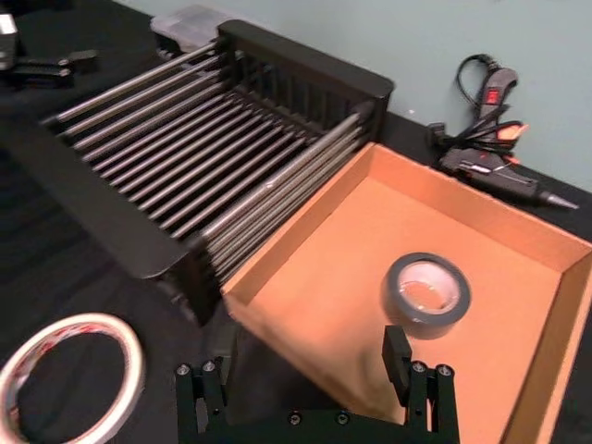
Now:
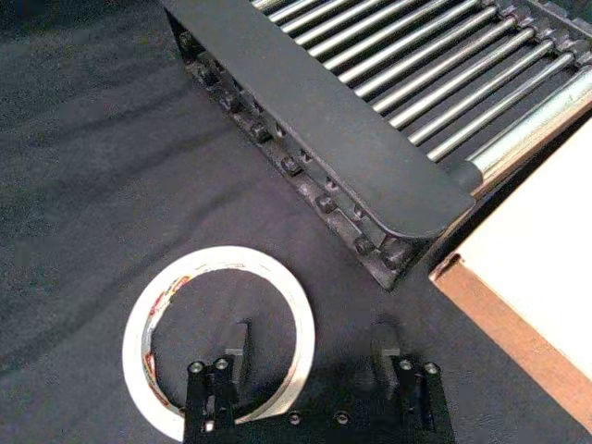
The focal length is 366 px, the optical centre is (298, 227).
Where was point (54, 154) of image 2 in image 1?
out of view
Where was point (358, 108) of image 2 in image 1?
[131, 211]
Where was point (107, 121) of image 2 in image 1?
out of view
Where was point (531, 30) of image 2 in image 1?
[303, 138]
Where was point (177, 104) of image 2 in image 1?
[51, 218]
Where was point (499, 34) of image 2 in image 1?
[283, 142]
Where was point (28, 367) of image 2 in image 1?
out of view
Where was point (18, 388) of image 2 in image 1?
out of view
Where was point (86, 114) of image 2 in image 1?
out of view
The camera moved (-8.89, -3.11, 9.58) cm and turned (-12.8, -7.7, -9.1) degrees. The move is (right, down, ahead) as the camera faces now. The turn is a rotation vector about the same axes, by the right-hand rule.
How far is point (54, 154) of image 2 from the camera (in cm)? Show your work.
Match in image 1: out of view, so can't triangulate
Depth ≈ 24.0 cm
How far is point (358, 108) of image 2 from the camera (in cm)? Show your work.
Match in image 1: (131, 211)
Lens distortion: small
With the camera's turn undone = (131, 211) rotated by (12.8, 7.7, 9.1) degrees = (193, 107)
Shift in x = 193 − 358 = -165 px
Pixels from centre = 193 − 298 = -105 px
Depth = (focal length × move right − pixels from centre × move ahead) / shift = (366 × (-8.89) − (-105) × 9.58) / (-165) = (-3253.74 − (-1005.9)) / (-165) = -2247.84 / (-165) = 13.6 cm
